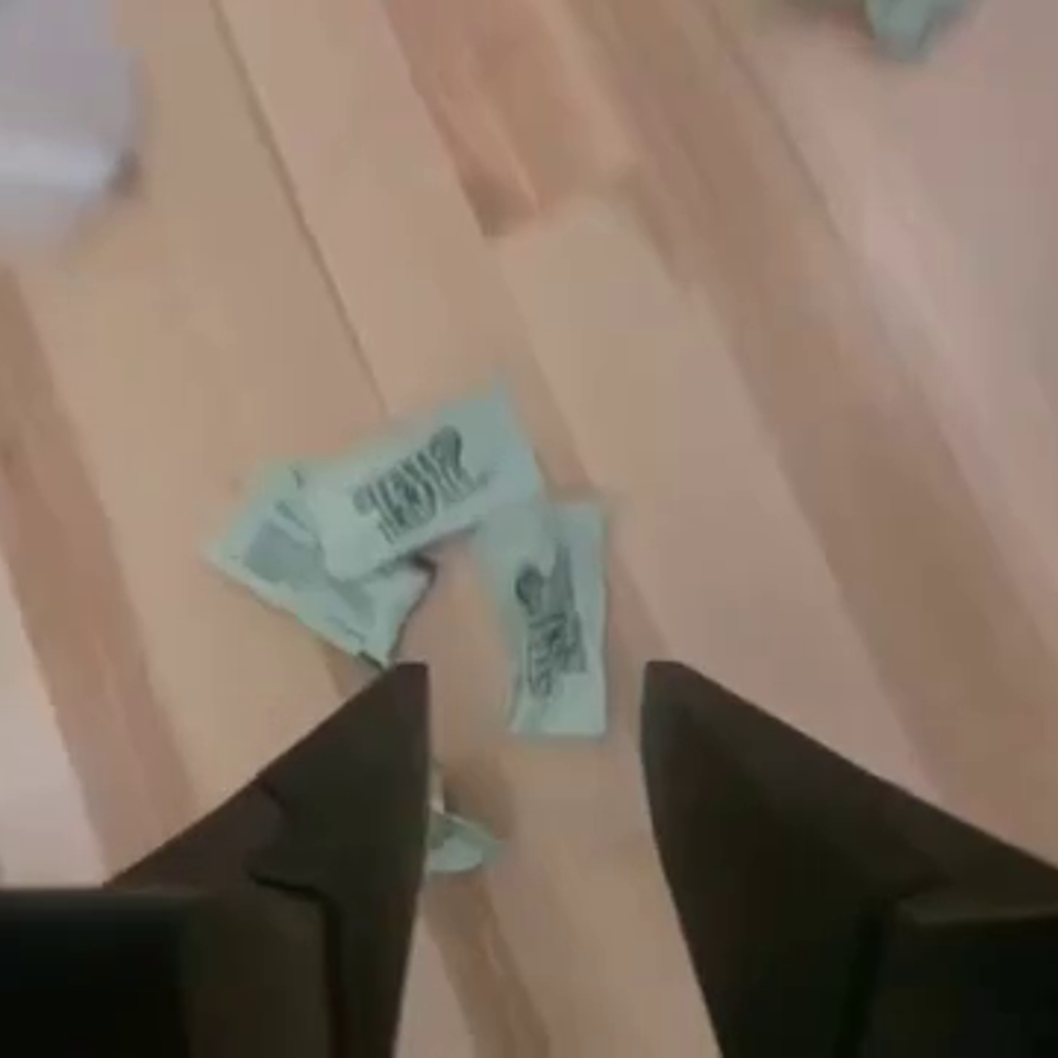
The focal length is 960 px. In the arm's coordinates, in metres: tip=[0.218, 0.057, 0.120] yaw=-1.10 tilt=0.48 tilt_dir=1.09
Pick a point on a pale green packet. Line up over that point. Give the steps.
Pale green packet: pixel (401, 495)
Going straight down, the gripper lands at: (654, 619)
Gap right in the image ≈ -0.068 m
Gap up in the image ≈ 0.034 m
Image right, in the arm's axes = (cos(yaw), sin(yaw)) = (cos(-1.10), sin(-1.10)) = (0.454, -0.891)
Image up, in the arm's axes = (-sin(yaw), cos(yaw)) = (0.891, 0.454)
Move = gap right × image right + gap up × image up = -0.068 × (0.454, -0.891) + 0.034 × (0.891, 0.454) = (-0.001, 0.076) m
New position = tip + move = (0.218, 0.057) + (-0.001, 0.076) = (0.217, 0.133) m
Distance to move = √((-0.001)² + 0.076²) = 0.076 m
Lined up to begin with (within 0.02 m)? 0.076 ≥ 0.02, so no
